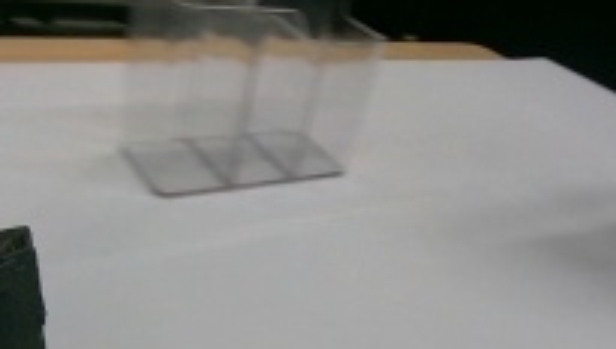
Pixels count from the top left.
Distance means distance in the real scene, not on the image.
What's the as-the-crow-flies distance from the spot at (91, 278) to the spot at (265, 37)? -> 14.1cm
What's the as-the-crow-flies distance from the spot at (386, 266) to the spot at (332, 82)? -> 10.4cm
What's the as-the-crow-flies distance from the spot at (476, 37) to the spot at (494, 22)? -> 5.7cm
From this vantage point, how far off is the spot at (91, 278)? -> 27.4cm
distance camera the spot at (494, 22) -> 163.0cm
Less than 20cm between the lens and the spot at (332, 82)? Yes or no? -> No
